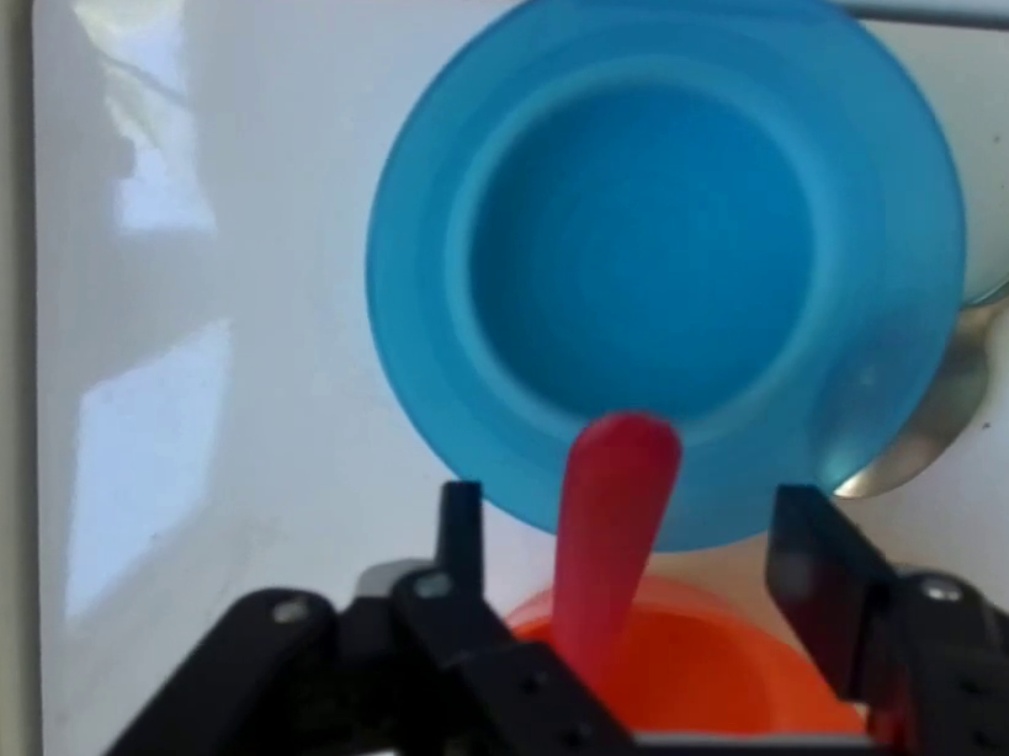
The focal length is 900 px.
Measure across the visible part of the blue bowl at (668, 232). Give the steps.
Actual span ≈ 12.9 cm
Edge pixels: (367, 272), (962, 272)
Span in pixels = 962 - 367 = 595 px
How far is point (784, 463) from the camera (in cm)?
21.5
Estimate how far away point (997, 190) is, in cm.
21.2
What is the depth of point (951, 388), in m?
0.216
